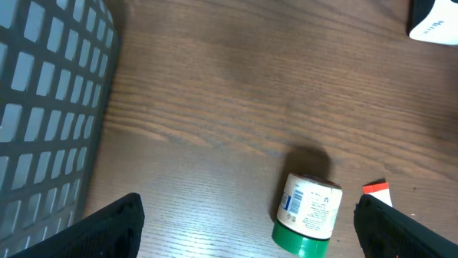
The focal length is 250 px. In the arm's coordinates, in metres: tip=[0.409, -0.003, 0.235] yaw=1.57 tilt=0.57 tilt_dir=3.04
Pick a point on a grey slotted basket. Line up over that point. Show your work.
Grey slotted basket: at (60, 42)
Where the gripper would land: (233, 164)
Offset right in the image ≈ -0.147 m
Offset up in the image ≈ 0.107 m
Image right, in the arm's axes = (cos(yaw), sin(yaw)) = (cos(1.57), sin(1.57)) = (0.001, 1.000)
Image up, in the arm's axes = (-sin(yaw), cos(yaw)) = (-1.000, 0.001)
Move = offset right × image right + offset up × image up = -0.147 × (0.001, 1.000) + 0.107 × (-1.000, 0.001) = (-0.107, -0.147) m
Goal = tip + move = (0.409, -0.003) + (-0.107, -0.147) = (0.302, -0.150) m
Distance to move = √((-0.107)² + (-0.147)²) = 0.182 m
Already lined up (within 0.02 m)? 0.182 ≥ 0.02, so no
